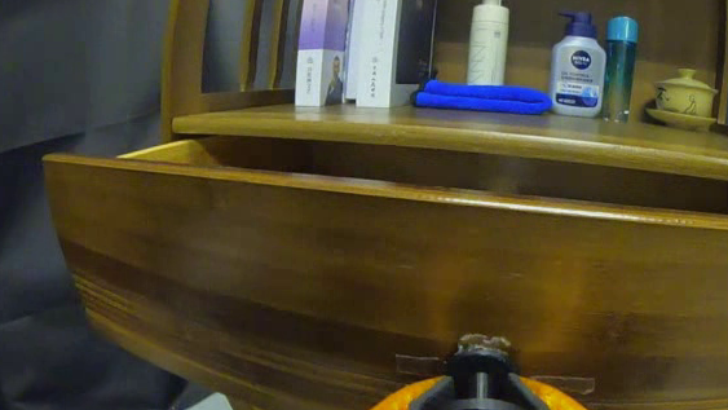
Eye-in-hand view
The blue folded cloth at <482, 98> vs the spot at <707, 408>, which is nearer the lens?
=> spot at <707, 408>
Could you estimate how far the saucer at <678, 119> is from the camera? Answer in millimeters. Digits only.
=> 380
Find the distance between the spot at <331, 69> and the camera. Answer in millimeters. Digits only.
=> 422
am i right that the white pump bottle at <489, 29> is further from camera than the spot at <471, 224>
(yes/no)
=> Yes.
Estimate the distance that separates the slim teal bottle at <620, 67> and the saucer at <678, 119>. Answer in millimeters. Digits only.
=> 100
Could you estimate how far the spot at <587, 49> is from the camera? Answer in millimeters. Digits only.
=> 387
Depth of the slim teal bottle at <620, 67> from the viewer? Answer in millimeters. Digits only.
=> 390
